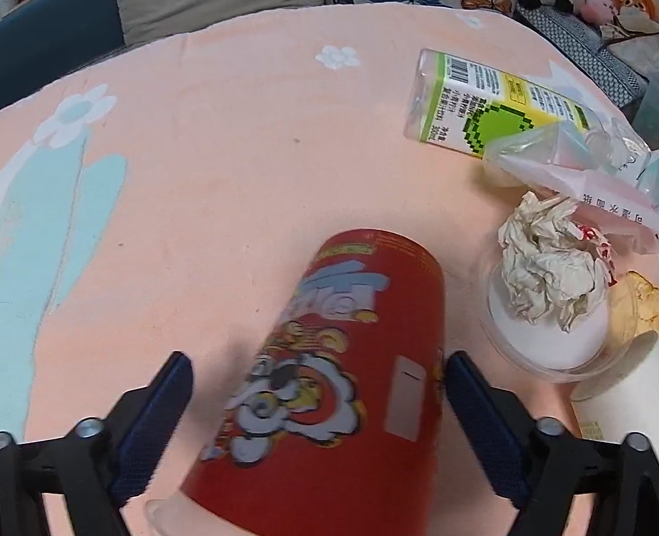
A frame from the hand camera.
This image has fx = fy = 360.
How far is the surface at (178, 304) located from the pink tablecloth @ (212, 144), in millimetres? Best guess: 114 millimetres.
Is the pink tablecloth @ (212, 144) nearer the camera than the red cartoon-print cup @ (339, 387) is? no
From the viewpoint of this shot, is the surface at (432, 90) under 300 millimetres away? yes
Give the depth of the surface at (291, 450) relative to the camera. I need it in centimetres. The depth is 7.4 centimetres.
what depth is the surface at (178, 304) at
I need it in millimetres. Close to 168 millimetres.
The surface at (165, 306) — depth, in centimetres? It's about 16.7 centimetres away.
